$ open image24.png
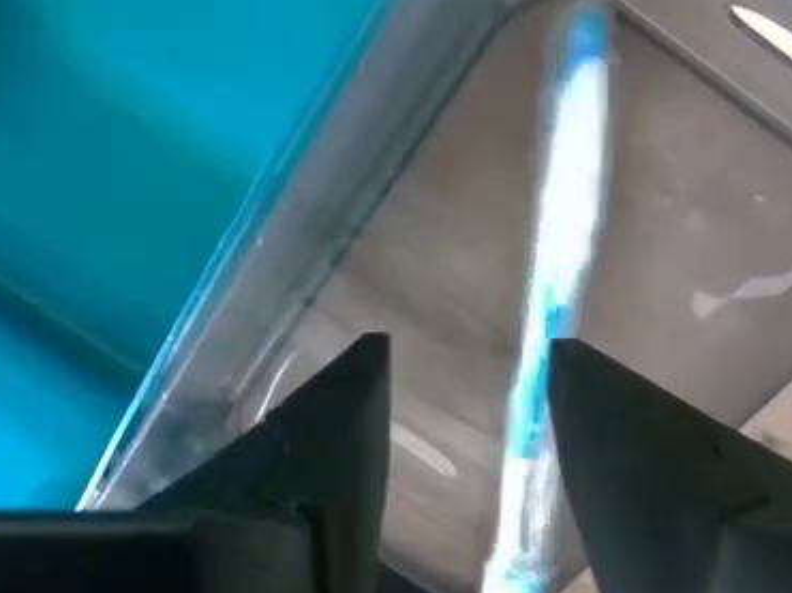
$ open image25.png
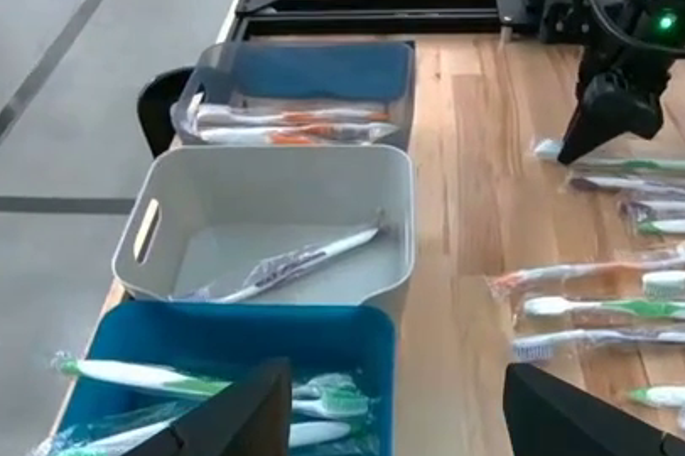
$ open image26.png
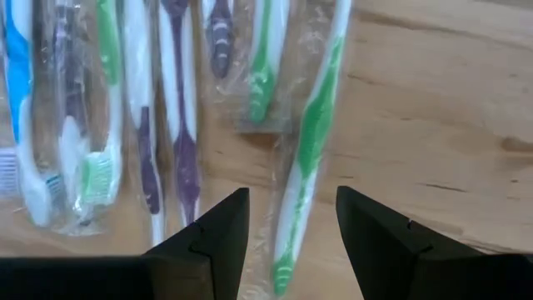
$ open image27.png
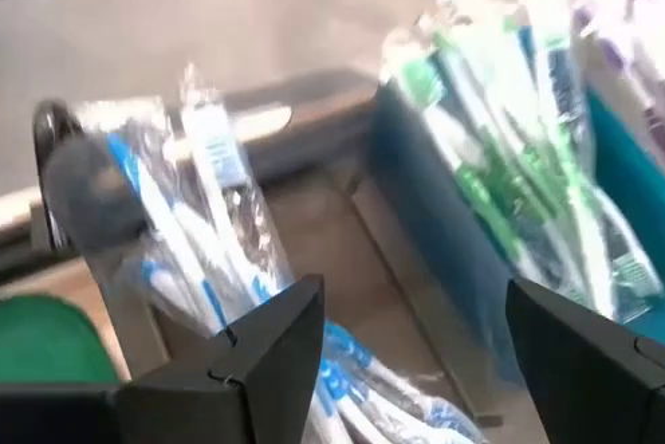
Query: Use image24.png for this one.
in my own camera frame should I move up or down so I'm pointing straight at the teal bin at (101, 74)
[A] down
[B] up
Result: [B]
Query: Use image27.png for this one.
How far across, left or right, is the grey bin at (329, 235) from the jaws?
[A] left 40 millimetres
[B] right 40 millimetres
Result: [A]
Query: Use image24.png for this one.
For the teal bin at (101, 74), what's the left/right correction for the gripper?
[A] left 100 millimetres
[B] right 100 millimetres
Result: [A]
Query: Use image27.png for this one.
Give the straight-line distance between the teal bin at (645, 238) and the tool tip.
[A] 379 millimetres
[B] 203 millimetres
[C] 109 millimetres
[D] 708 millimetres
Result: [B]
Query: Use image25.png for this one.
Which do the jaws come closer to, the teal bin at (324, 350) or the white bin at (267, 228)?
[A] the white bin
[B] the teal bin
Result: [B]
